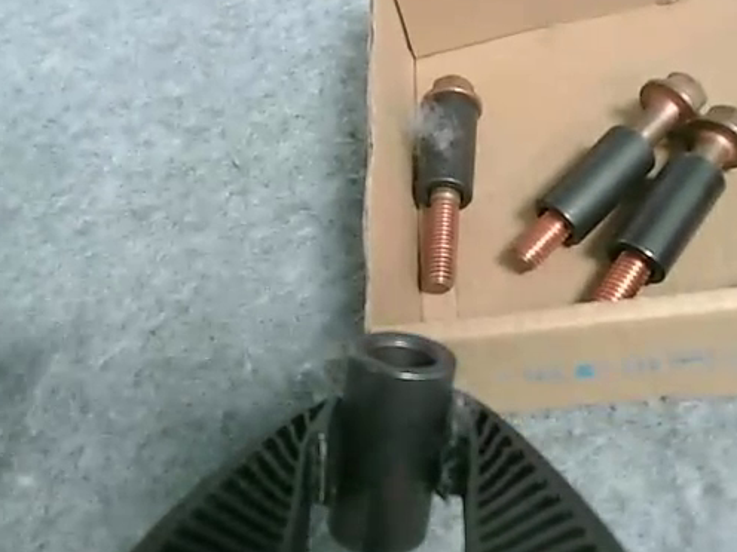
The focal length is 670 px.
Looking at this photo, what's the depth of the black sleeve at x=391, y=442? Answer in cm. 11.4 centimeters
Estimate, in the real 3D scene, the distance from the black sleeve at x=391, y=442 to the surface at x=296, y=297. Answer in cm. 10.6 centimeters
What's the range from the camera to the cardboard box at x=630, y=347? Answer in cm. 13.6 centimeters
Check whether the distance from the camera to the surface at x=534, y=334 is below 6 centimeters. no
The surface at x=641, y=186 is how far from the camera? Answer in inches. 7.5 inches
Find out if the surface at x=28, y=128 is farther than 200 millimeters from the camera yes
